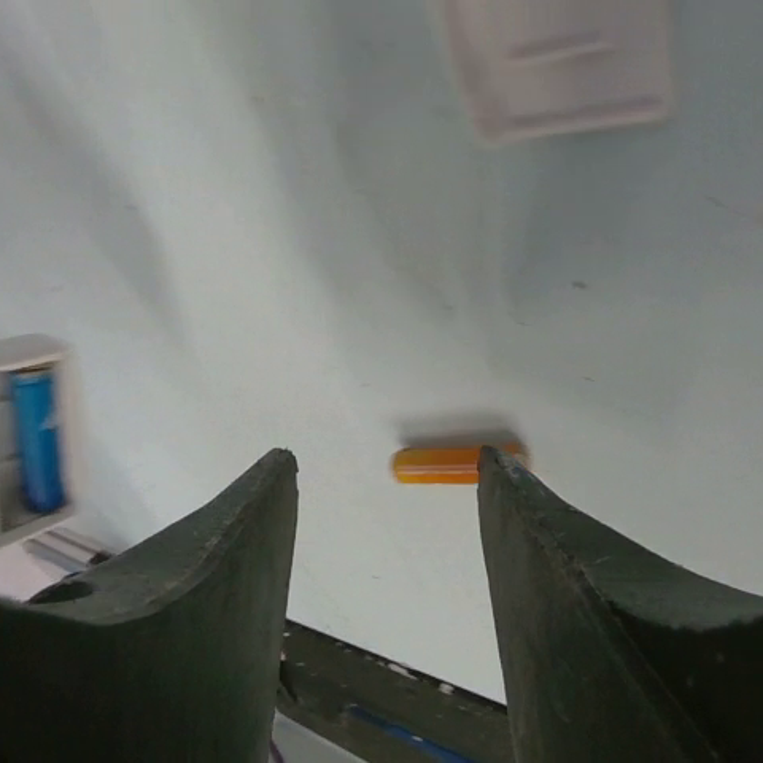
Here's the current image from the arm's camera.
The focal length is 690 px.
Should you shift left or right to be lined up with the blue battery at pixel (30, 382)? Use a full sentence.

Measured against the claw, the blue battery at pixel (30, 382) lies left.

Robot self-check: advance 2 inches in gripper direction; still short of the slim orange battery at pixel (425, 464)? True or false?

False

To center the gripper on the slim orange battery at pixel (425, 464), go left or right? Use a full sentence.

With respect to the fingers, the slim orange battery at pixel (425, 464) is located on the right.

